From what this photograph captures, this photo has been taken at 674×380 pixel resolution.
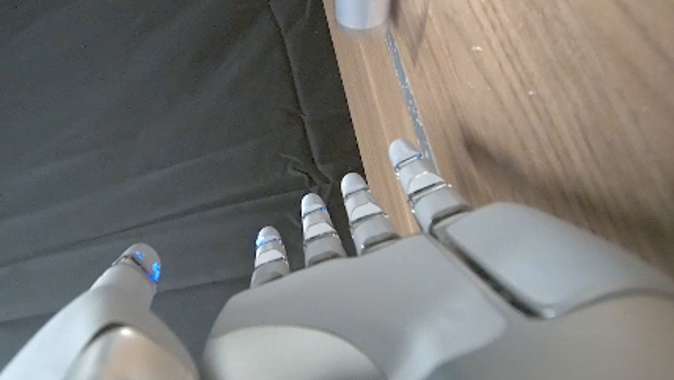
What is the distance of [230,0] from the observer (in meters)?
0.685

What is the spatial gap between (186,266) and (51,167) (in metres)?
0.350

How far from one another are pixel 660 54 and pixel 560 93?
3.7 centimetres

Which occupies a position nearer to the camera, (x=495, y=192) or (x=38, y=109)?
(x=495, y=192)

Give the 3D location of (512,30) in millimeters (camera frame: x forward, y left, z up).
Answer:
(162, -71, 62)

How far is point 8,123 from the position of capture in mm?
610

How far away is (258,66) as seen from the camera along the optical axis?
62.5cm

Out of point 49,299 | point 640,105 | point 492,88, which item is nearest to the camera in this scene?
point 640,105

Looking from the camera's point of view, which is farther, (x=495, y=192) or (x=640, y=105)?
(x=495, y=192)

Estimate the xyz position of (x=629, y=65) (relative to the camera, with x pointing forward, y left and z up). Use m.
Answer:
(0.117, -0.081, 0.033)

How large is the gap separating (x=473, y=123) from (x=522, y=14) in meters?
0.063

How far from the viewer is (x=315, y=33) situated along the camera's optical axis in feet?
2.104

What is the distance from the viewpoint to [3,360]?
464 millimetres

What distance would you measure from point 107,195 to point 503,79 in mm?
609

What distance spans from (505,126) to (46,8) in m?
1.022

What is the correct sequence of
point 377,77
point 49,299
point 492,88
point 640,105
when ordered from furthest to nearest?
point 49,299 > point 377,77 > point 492,88 > point 640,105

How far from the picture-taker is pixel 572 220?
153mm

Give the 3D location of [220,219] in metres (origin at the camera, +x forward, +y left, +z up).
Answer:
(0.533, 0.187, -0.043)

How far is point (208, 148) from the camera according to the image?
57.3cm

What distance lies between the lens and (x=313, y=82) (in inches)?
23.90

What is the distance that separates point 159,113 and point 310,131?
0.953ft

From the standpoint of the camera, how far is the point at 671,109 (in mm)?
109

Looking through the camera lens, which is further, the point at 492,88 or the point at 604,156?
the point at 492,88
